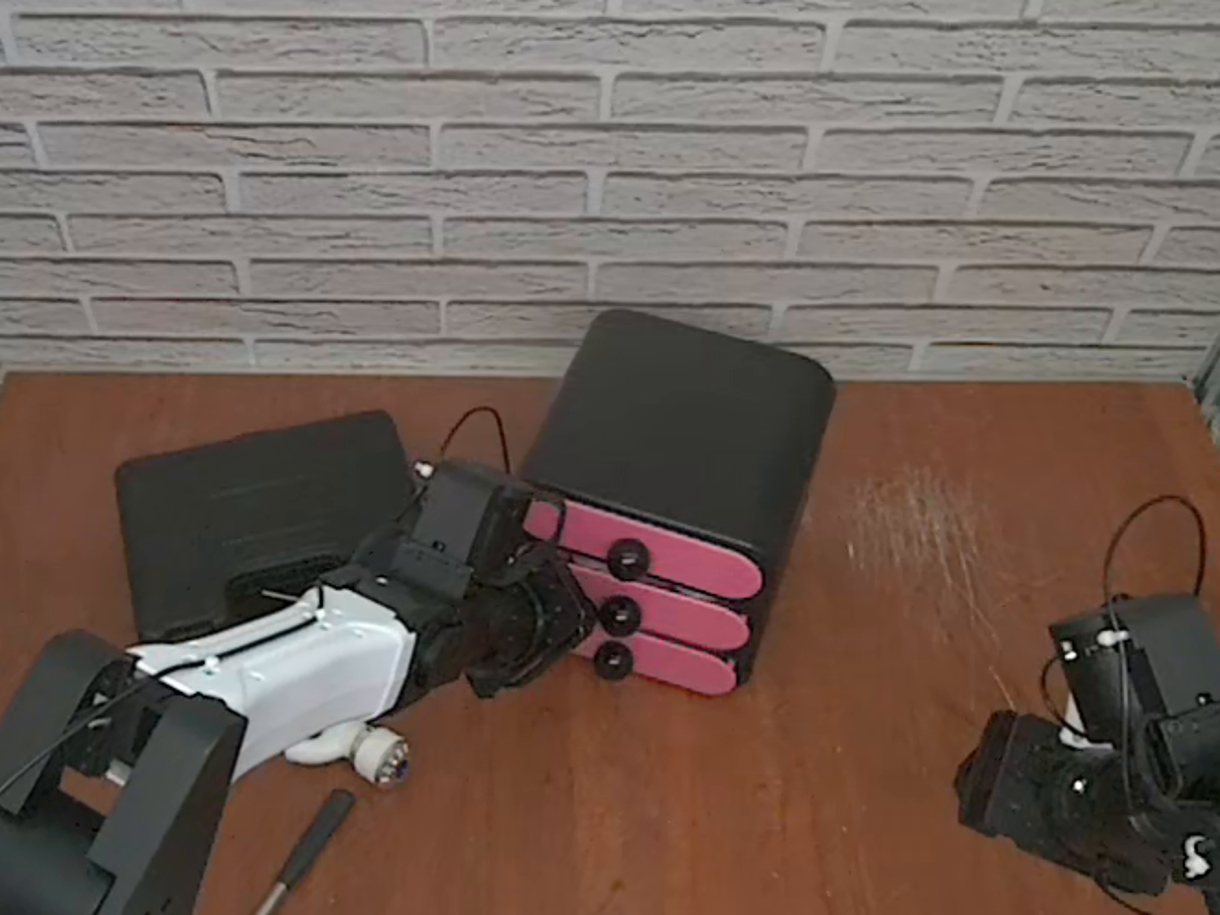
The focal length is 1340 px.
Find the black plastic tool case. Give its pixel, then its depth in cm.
(229, 504), 107.0 cm
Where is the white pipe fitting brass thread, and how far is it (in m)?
(382, 753), 0.948 m
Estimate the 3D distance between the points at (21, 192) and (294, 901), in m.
0.627
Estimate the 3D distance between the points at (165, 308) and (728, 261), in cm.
50.7
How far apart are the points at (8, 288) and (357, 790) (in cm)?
57.0
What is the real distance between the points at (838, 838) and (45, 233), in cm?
81.4
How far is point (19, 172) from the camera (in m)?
1.101
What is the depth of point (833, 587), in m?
1.092
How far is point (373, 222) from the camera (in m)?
1.140
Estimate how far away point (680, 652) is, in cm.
97.2
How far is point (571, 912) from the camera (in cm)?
91.7
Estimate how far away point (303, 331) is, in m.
1.234
